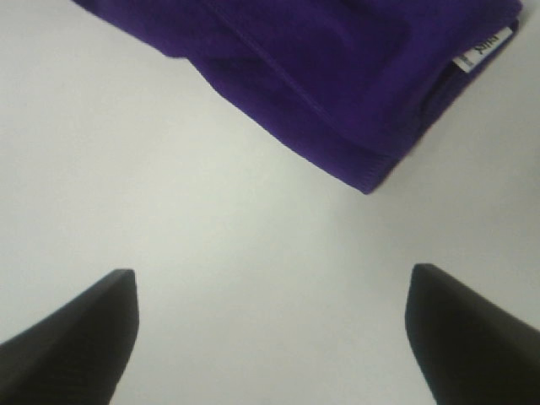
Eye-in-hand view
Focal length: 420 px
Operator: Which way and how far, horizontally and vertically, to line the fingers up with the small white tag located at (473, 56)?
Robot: 9.8 cm right, then 5.8 cm up.
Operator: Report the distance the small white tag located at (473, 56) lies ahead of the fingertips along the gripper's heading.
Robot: About 10.6 cm.
